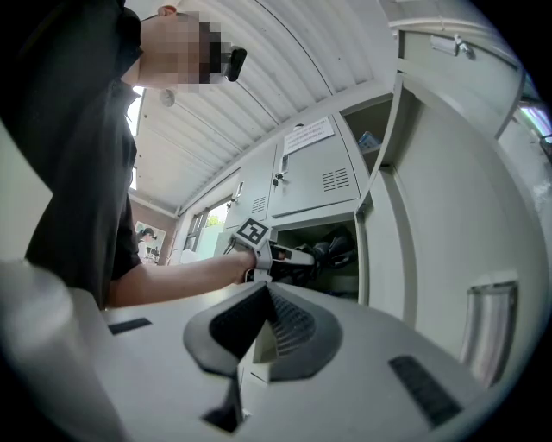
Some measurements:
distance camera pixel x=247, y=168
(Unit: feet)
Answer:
2.4
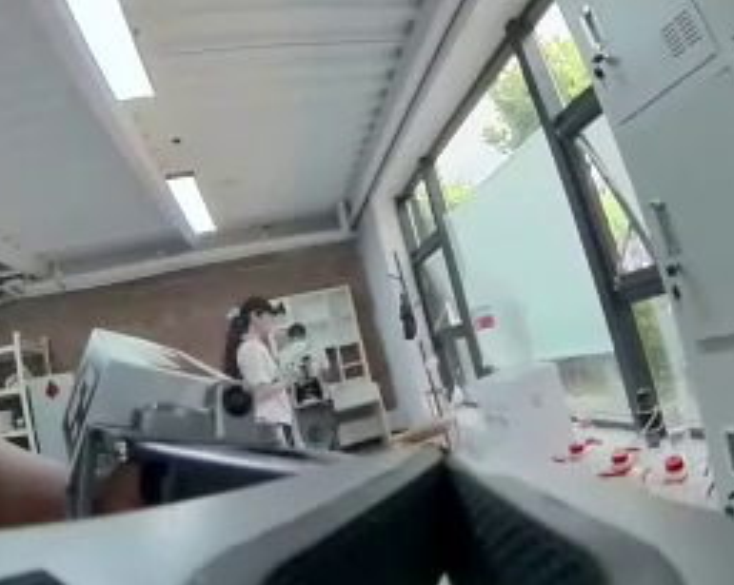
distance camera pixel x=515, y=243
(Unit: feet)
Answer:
8.7
